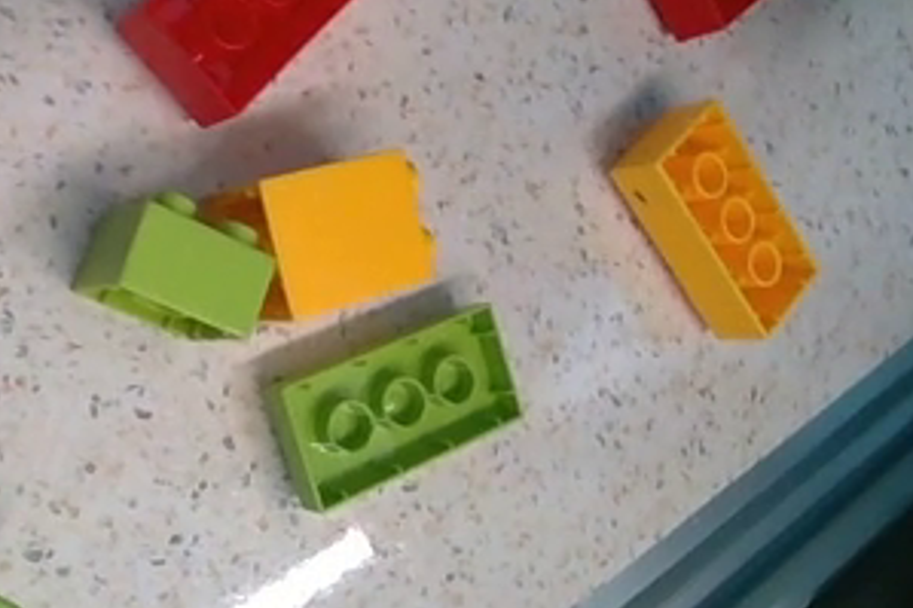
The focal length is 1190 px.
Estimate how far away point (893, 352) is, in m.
0.406
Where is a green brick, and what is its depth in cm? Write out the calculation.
Location: (398, 404)
Endpoints: (372, 346), (418, 466)
Apparent span = √((418 - 372)² + (466 - 346)²) = 129 px
Actual span ≈ 3.3 cm
Depth = focal length · actual span / apparent span = 1190 · 3.3 / 129 = 30.4 cm
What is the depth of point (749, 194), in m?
0.343
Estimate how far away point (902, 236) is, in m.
0.407
